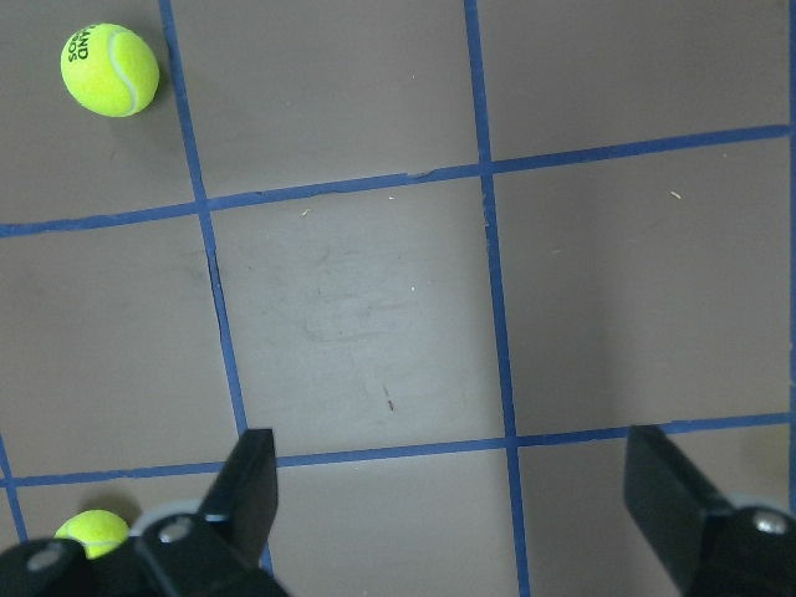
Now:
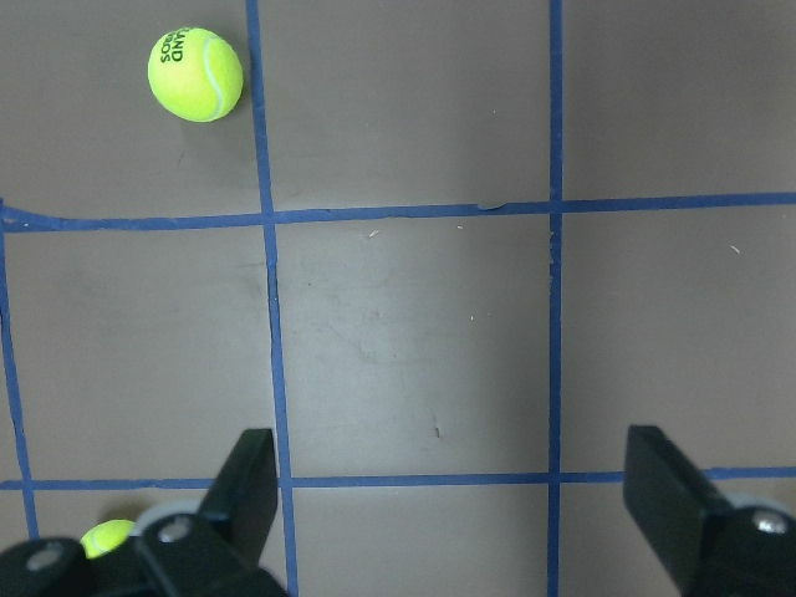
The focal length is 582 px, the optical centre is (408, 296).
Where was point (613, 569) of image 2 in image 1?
[581, 529]
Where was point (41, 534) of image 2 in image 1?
[28, 529]
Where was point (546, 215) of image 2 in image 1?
[477, 178]
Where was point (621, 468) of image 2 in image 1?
[579, 428]
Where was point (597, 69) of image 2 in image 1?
[514, 22]
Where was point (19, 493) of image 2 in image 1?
[3, 491]
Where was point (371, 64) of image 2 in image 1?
[285, 41]
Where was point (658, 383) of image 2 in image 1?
[609, 340]
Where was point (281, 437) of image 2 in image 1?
[239, 421]
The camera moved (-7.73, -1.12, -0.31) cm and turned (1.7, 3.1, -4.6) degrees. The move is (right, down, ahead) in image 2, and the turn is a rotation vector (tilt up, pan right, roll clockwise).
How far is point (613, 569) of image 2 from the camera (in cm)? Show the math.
Match in image 1: (581, 529)
Lens distortion: small
Without the rotation = (581, 529) rotated by (-1.7, -3.1, 4.6) degrees = (529, 558)
Disparity in x = 529 - 613 = -84 px
Pixels from centre = 529 - 408 = 121 px
Depth = (focal length * move right - pixels from centre * move ahead) / disparity = (582 * (-7.73) - 121 * (-0.31)) / (-84) = (-4498.86 - (-37.51)) / (-84) = -4461.35 / (-84) = 53.1 cm
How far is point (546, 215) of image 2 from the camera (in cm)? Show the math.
Match in image 1: (477, 178)
Lens distortion: small
Without the rotation = (477, 178) rotated by (-1.7, -3.1, 4.6) degrees = (453, 201)
Disparity in x = 453 - 546 = -93 px
Pixels from centre = 453 - 408 = 45 px
Depth = (focal length * move right - pixels from centre * move ahead) / disparity = (582 * (-7.73) - 45 * (-0.31)) / (-93) = (-4498.86 - (-13.95)) / (-93) = -4484.91 / (-93) = 48.2 cm
